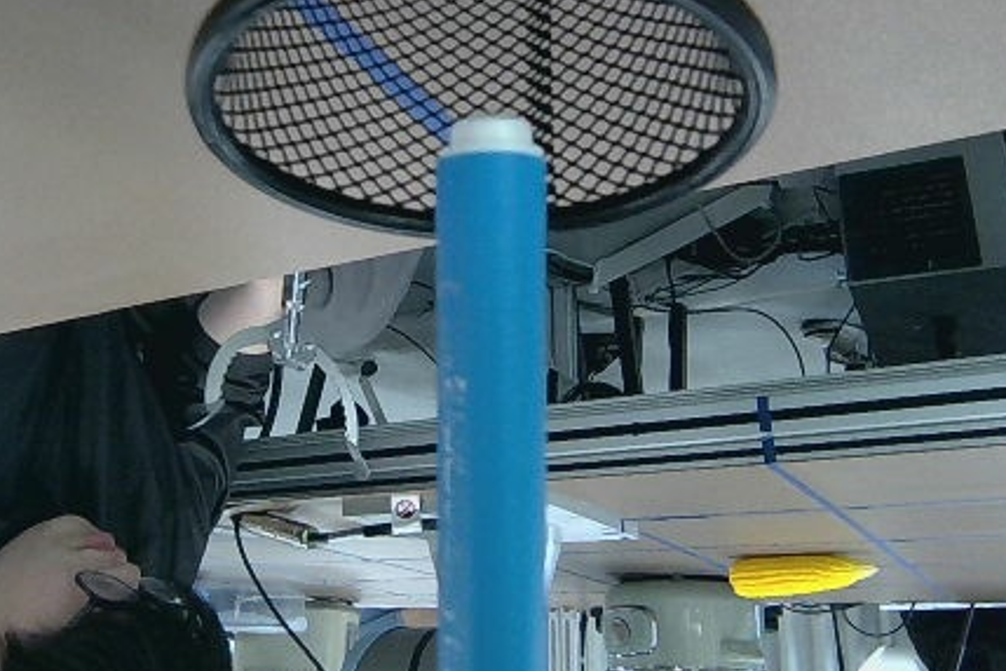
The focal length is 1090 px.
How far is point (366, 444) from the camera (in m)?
1.247
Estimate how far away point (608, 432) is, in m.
1.078
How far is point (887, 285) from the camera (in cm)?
145.6
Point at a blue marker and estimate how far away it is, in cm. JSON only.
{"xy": [488, 198], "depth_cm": 13.7}
